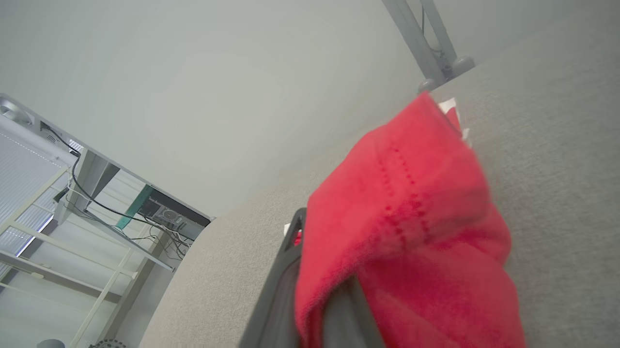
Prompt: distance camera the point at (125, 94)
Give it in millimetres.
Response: The camera is 619 mm from the point at (125, 94).

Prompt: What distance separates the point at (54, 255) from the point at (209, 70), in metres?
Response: Somewhere around 1.802 m.

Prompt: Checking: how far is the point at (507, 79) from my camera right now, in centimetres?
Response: Close to 21.8 cm.

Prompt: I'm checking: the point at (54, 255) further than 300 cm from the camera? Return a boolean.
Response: false

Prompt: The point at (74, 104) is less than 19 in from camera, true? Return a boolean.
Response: false

